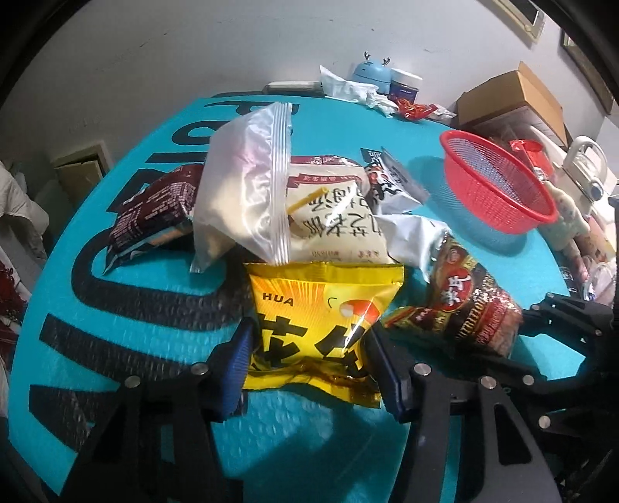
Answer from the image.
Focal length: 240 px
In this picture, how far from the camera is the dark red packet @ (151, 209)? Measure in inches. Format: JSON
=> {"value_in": 4.8}
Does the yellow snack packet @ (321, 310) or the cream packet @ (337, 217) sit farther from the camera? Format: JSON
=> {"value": "cream packet"}
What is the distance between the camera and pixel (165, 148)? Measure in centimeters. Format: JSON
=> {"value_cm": 24.0}
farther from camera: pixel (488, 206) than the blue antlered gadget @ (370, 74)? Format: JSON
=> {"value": false}
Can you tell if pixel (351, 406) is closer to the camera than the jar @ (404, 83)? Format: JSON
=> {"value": true}
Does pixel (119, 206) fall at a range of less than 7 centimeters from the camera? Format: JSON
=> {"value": false}
